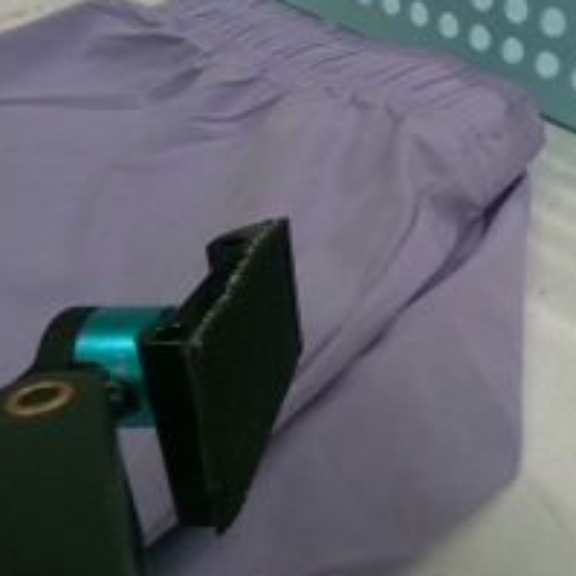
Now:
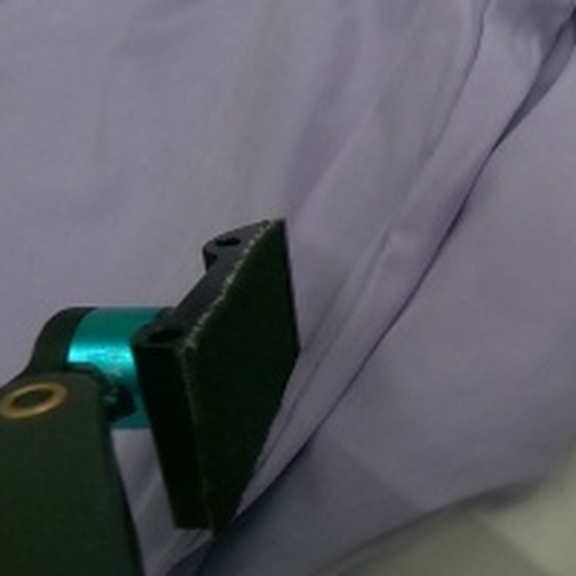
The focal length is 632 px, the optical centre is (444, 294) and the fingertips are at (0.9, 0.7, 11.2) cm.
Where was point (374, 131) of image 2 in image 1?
[323, 264]
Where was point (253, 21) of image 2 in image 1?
[229, 170]
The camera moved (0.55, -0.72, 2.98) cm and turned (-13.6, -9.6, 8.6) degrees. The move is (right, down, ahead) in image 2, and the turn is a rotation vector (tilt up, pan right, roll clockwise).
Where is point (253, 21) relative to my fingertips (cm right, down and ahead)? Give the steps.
Same point in image 1: (229, 170)
Lens distortion: small
Corrected for the turn = (229, 170) rotated by (13.6, 9.6, -8.6) degrees = (303, 41)
Shift in x = 303 − 253 = 50 px
Pixels from centre = 303 − 444 = -141 px
Depth = (focal length × move right − pixels from centre × move ahead) ÷ shift = (632 × 0.55 − (-141) × 2.98) ÷ 50 = (347.6 − (-420.18)) ÷ 50 = 767.78 ÷ 50 = 15.4 cm
Right of the camera = (x − centre x) × depth ÷ focal length = (253 − 444) × 15.4 ÷ 632 = -4.7 cm
Down from the camera = (y − centre y) × depth ÷ focal length = (21 − 294) × 15.4 ÷ 632 = -6.7 cm
From the fingertips = (right, down, depth) − fingertips = (-4.7, -6.7, 15.4) − (0.9, 0.7, 11.2) = (-5.6, -7.4, 4.2) cm
Between the fingers? no
